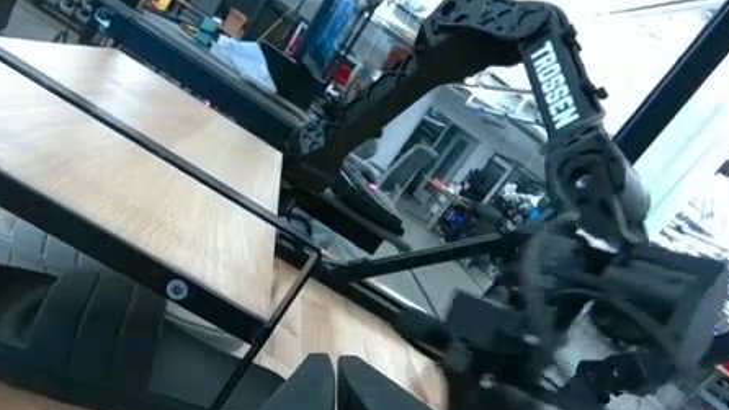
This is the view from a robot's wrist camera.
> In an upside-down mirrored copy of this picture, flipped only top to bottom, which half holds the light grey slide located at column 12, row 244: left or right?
Left.
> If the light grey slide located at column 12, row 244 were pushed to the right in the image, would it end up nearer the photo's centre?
Yes.
